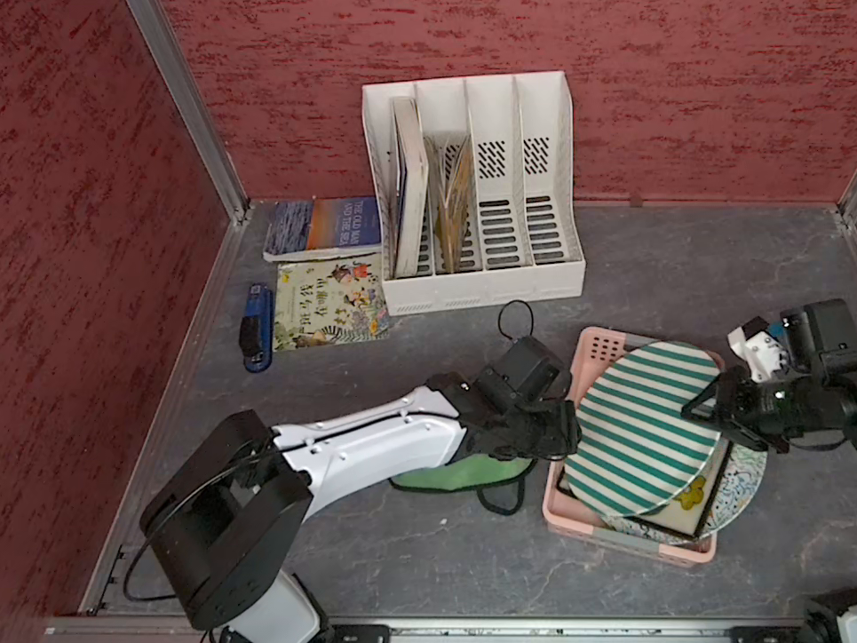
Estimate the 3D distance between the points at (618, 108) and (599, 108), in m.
0.034
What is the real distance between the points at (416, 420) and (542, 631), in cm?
39.6
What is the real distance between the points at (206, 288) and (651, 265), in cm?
80.6
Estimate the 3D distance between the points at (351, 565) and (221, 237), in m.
0.693
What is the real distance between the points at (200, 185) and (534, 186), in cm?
60.7
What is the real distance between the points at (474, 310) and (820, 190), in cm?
71.6
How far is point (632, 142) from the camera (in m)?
1.161
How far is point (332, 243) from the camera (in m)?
1.149
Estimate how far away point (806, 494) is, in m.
0.886
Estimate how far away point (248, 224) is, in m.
1.224
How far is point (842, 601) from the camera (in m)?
0.669
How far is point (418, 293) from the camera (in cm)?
103.9
